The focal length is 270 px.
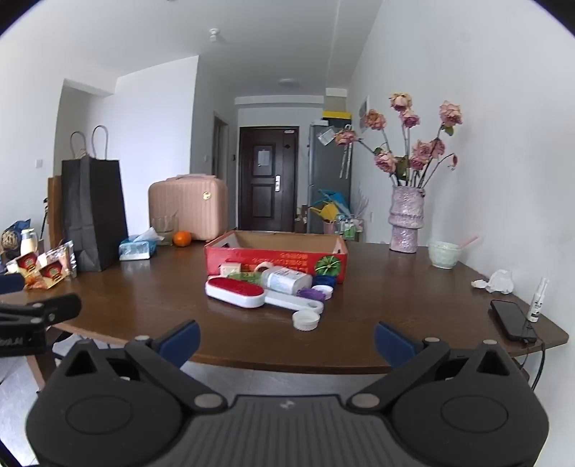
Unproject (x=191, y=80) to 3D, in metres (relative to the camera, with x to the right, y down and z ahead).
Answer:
(-1.215, -2.225, 2.612)

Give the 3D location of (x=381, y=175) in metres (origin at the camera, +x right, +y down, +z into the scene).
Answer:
(0.719, -0.649, 1.913)

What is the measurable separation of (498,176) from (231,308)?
79.3 centimetres

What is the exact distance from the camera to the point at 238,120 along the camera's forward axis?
475.2 centimetres

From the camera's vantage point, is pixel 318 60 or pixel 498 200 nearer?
pixel 498 200

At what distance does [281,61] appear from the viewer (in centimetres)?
283.2

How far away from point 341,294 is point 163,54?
3.564 meters

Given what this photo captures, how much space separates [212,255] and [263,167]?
4762 mm

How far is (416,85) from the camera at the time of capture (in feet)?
3.492

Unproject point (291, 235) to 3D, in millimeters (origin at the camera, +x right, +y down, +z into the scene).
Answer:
(9, -70, 802)

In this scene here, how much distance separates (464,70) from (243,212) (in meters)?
4.896

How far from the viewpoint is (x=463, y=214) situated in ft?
2.611

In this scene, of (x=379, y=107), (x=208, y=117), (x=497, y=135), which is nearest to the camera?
(x=497, y=135)

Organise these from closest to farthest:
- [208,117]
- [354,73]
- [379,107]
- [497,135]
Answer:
[497,135]
[379,107]
[354,73]
[208,117]

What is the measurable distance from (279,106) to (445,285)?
16.708 ft

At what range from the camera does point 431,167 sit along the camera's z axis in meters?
1.022

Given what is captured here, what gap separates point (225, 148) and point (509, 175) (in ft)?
14.611

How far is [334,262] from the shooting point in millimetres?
581

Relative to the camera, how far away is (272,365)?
31.7cm

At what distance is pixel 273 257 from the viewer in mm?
590

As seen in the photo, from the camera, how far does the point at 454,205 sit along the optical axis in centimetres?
85.9

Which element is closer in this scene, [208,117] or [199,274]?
[199,274]

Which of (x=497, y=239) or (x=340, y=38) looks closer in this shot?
(x=497, y=239)
